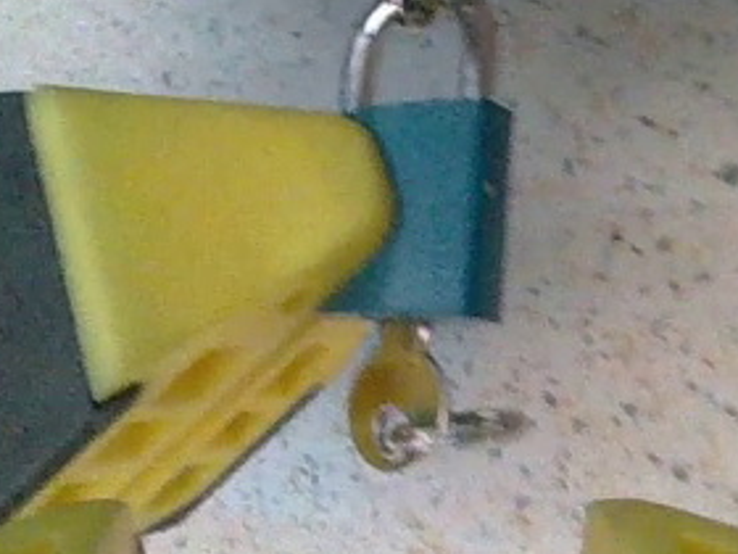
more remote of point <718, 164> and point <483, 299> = point <718, 164>
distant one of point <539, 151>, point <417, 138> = point <539, 151>
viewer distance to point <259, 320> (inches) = 4.4
